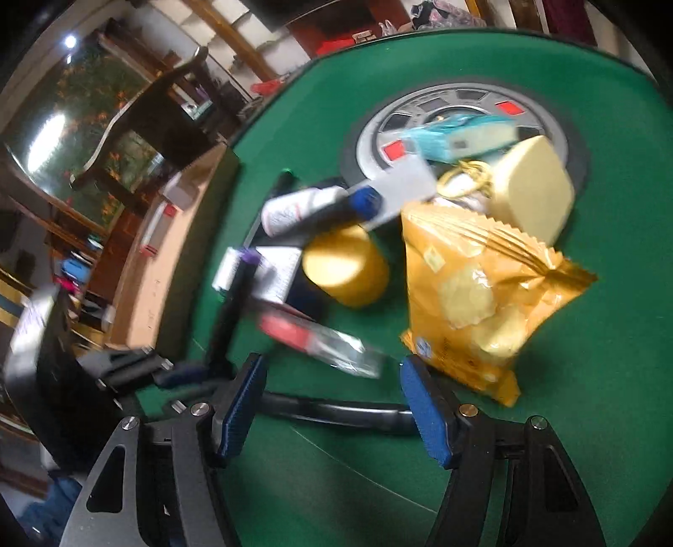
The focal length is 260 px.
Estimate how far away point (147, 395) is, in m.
0.243
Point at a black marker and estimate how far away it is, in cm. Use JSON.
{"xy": [337, 415], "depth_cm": 12.2}
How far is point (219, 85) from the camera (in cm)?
225.4
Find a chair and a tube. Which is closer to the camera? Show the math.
Chair: at (147, 122), depth ≈ 35.7 cm
Tube: at (320, 341), depth ≈ 13.2 cm
Compare the depths: 13.2 < 35.7
Closer to the camera: tube
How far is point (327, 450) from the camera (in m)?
0.125
